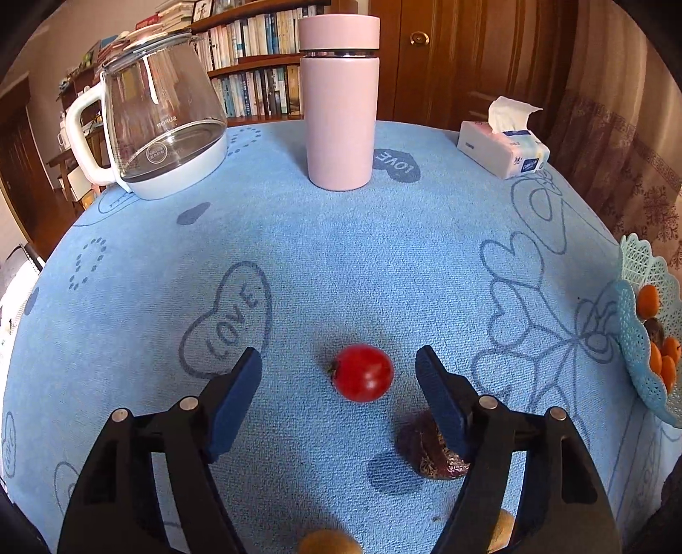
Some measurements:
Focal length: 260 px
Which is nearer in depth, the spot at column 287, row 280 or the spot at column 466, row 138?
Answer: the spot at column 287, row 280
Tell me the distance from the viewpoint to the spot at column 217, row 355. Roughly is fine.
Answer: about 14 cm
Is it the spot at column 285, row 307 or the spot at column 362, row 121 that's farther from the camera?
Answer: the spot at column 362, row 121
So how far away from us is the spot at column 284, row 451 in this picture? Roughly is fine.
Answer: about 11 cm
From the camera, how far is the spot at column 315, row 272? Roughly is fine.
Answer: about 17 cm
Could you tell me how far apart the spot at column 362, row 121 and the spot at column 217, row 355 really are? Roughly is fine.
Answer: about 20 cm
